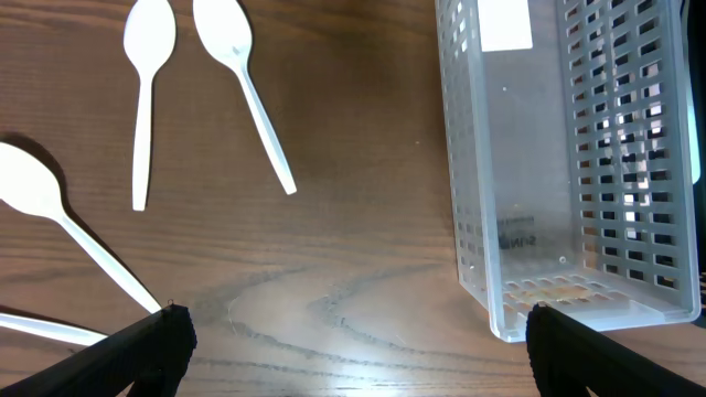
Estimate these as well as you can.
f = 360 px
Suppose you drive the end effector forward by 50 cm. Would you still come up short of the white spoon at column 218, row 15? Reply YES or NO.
NO
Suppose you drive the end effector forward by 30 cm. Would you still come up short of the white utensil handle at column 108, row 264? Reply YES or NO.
NO
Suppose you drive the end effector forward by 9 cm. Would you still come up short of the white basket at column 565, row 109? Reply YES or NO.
YES
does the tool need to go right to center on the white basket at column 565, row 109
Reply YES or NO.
YES
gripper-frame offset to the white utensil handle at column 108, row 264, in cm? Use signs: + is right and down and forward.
(-19.1, 9.4, 15.3)
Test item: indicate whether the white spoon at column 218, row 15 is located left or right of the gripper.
left
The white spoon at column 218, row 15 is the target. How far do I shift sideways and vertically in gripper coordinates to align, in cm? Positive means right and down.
(-10.7, -7.9)
